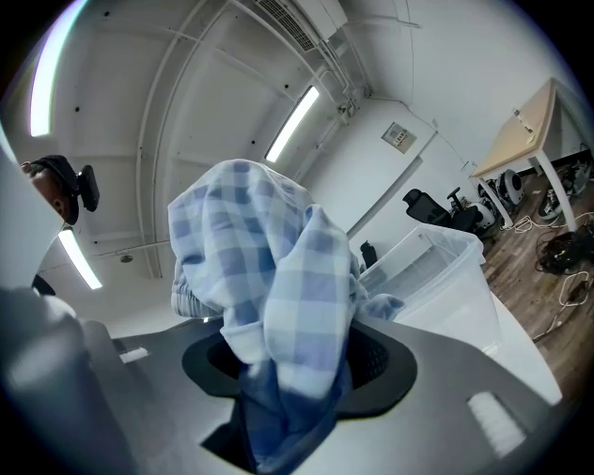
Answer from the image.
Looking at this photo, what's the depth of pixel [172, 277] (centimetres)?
About 269.8 cm
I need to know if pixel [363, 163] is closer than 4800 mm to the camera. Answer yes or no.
Yes
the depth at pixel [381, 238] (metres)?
About 2.639 m
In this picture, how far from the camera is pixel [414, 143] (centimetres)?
About 186.7 cm
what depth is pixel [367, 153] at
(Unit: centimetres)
About 239.0 cm
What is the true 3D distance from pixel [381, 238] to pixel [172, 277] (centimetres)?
About 478.7 cm
